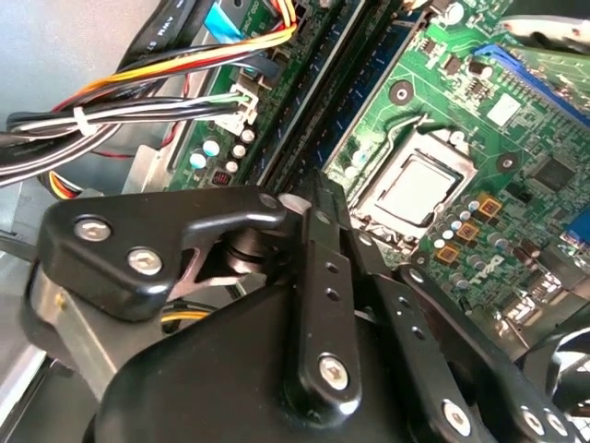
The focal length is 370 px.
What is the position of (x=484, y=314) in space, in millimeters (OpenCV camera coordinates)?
(135, 68, 257)

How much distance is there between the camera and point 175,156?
190 mm

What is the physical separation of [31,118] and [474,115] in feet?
0.619

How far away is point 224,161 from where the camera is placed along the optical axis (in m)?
0.181

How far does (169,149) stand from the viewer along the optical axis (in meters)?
0.191

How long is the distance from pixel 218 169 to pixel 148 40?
7.8 centimetres

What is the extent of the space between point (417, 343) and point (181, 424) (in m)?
0.053

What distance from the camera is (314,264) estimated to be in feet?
0.308

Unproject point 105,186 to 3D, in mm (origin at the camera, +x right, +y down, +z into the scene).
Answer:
(-106, -18, 205)

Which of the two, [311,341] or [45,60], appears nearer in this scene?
[311,341]

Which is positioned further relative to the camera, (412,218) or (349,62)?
(412,218)

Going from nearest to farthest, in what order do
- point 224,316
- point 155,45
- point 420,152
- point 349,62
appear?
point 224,316
point 155,45
point 349,62
point 420,152

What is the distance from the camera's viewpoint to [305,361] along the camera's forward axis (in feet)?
0.212

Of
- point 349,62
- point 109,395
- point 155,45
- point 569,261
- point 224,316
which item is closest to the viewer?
point 109,395

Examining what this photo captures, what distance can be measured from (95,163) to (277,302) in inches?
6.28

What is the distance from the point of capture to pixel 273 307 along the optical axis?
0.084 m

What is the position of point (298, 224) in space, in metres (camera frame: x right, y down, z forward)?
(0.001, 0.002, 0.123)

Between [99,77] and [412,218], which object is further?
[412,218]

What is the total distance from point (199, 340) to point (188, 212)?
1.41 inches

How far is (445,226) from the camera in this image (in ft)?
0.700

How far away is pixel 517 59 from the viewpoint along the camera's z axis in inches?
6.12

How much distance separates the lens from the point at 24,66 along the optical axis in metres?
0.173

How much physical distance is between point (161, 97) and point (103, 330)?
0.086 m
